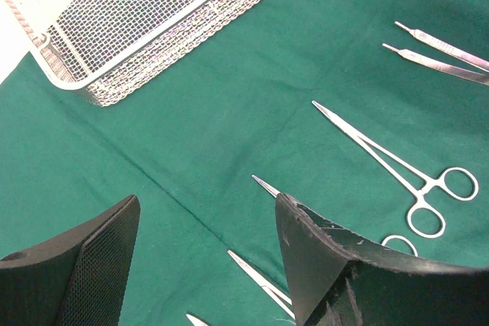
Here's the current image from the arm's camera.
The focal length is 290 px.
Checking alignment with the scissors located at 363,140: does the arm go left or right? right
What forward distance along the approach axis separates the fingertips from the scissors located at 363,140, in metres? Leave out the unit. 0.115
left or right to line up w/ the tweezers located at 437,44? right
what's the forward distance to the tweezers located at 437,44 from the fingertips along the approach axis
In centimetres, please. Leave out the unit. 19.3
